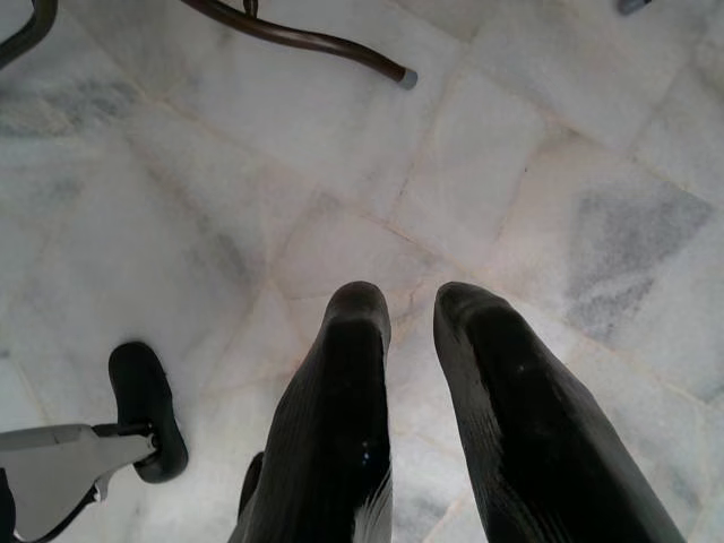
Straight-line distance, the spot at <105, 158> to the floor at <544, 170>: 64.9 cm.
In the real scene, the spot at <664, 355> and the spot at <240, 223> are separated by 63.4 cm, point to point.
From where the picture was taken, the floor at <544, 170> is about 66.4 cm away.
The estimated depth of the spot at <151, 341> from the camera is 65.5 cm.
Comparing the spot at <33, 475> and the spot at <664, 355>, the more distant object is the spot at <664, 355>.
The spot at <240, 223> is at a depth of 66.4 cm.
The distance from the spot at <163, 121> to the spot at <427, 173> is 40.0 cm.
